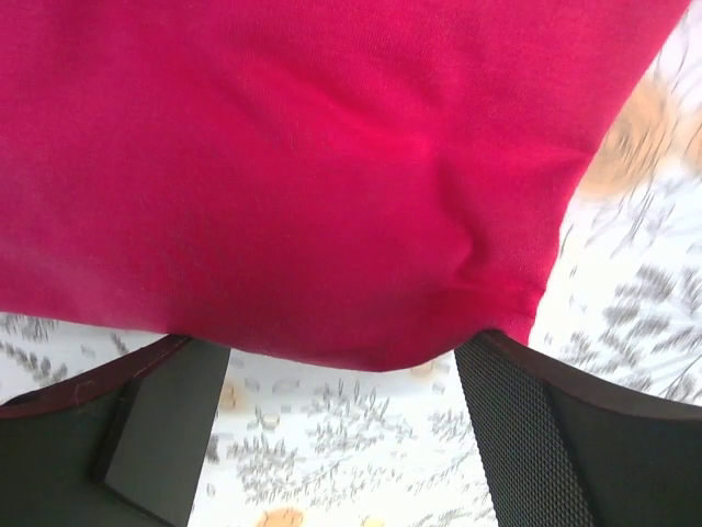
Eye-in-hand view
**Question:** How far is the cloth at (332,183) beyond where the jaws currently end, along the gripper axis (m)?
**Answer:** 0.018

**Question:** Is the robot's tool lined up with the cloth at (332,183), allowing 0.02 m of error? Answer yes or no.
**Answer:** no

